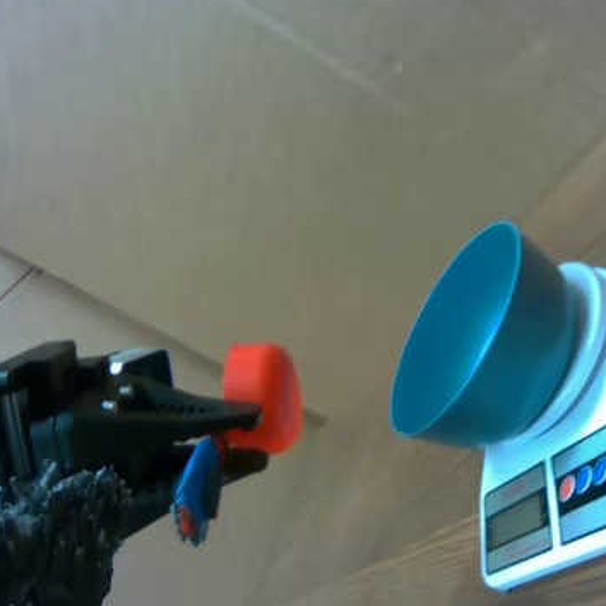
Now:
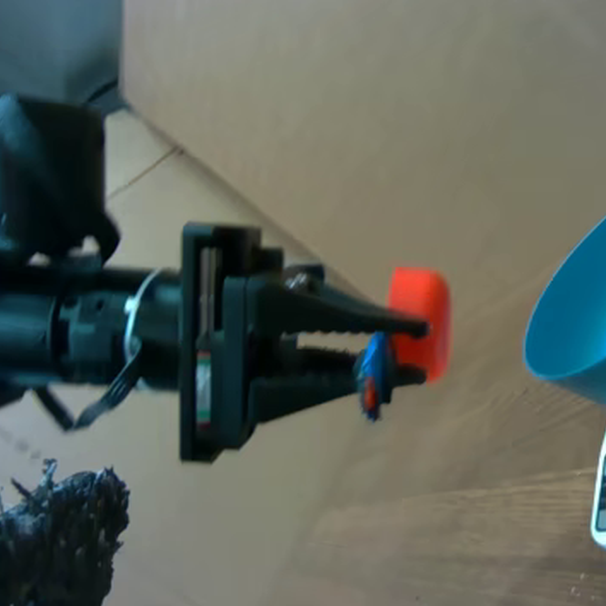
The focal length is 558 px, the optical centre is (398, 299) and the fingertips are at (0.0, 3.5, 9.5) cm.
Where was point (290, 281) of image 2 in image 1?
[108, 401]
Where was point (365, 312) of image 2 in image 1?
[192, 417]
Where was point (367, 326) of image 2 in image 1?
[197, 429]
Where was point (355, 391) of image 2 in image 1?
[171, 512]
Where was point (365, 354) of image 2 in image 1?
[187, 465]
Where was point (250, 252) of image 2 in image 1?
[62, 379]
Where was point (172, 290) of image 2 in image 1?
out of view
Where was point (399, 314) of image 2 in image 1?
[231, 406]
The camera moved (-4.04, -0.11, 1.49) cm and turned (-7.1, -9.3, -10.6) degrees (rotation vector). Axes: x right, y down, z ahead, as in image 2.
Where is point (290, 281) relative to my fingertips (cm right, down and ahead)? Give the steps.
In image 1: (108, 401)
Lens distortion: small
Without the rotation = (108, 401) rotated by (7.1, 9.3, 10.6) degrees = (210, 284)
Shift in x = 210 - 290 = -80 px
Pixels from centre = 210 - 398 = -188 px
Depth = (focal length * move right - pixels from centre * move ahead) / shift = (558 * (-4.04) - (-188) * 1.49) / (-80) = (-2254.32 - (-280.12)) / (-80) = -1974.2 / (-80) = 24.7 cm
Right of the camera = (x - centre x) * depth / focal length = (290 - 398) * 24.7 / 558 = -4.8 cm
Down from the camera = (y - centre y) * depth / focal length = (281 - 299) * 24.7 / 558 = -0.8 cm
From the fingertips = (right, down, depth) - fingertips = (-4.8, -0.8, 24.7) - (0.0, 3.5, 9.5) = (-4.8, -4.3, 15.2) cm
Between the fingers? no
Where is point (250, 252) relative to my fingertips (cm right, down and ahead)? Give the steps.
In image 1: (62, 379)
Lens distortion: small
Without the rotation = (62, 379) rotated by (7.1, 9.3, 10.6) degrees = (174, 256)
Shift in x = 174 - 250 = -76 px
Pixels from centre = 174 - 398 = -224 px
Depth = (focal length * move right - pixels from centre * move ahead) / shift = (558 * (-4.04) - (-224) * 1.49) / (-76) = (-2254.32 - (-333.76)) / (-76) = -1920.56 / (-76) = 25.3 cm
Right of the camera = (x - centre x) * depth / focal length = (250 - 398) * 25.3 / 558 = -6.7 cm
Down from the camera = (y - centre y) * depth / focal length = (252 - 299) * 25.3 / 558 = -2.1 cm
From the fingertips = (right, down, depth) - fingertips = (-6.7, -2.1, 25.3) - (0.0, 3.5, 9.5) = (-6.7, -5.6, 15.8) cm
Between the fingers? no
